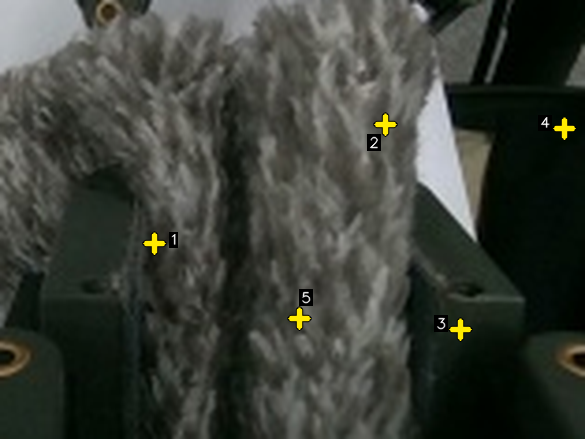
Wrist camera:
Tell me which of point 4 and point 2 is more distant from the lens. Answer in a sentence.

Given point 4 and point 2, the farther one from the lens is point 4.

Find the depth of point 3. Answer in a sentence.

In camera coordinates, point 3 has a depth of 3.1 in.

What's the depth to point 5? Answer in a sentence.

The z-distance from the camera to point 5 is 3.2 in.

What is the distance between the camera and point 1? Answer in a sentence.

In this image, the depth of point 1 is roughly 3.4 in.

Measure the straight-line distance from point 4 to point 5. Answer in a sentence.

A straight line from point 4 to point 5 would be 15.7 in long.

